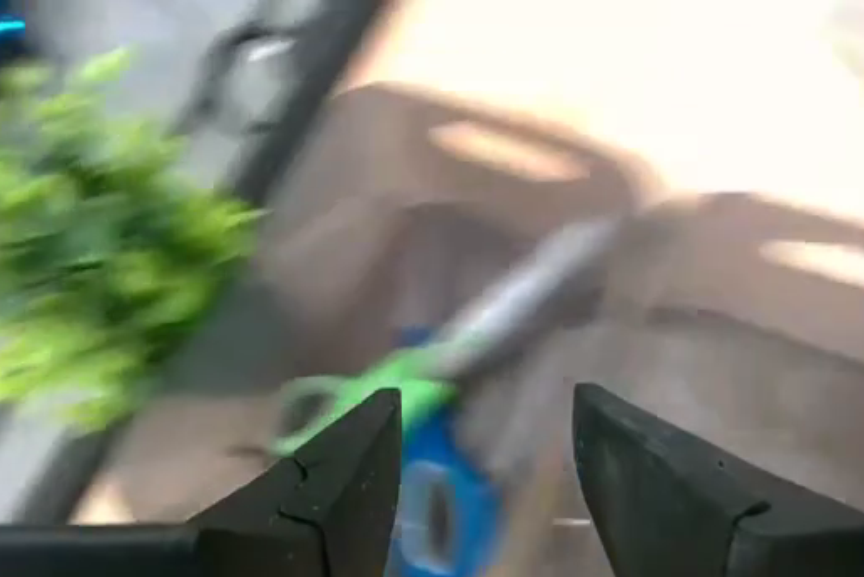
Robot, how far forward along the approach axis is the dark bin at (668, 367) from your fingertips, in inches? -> 4.4
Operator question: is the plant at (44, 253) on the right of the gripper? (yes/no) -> No
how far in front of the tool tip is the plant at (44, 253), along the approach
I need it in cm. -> 6.7
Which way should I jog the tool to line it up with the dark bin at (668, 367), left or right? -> right
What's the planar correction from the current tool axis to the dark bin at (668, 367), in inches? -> right: 3.5, down: 1.9
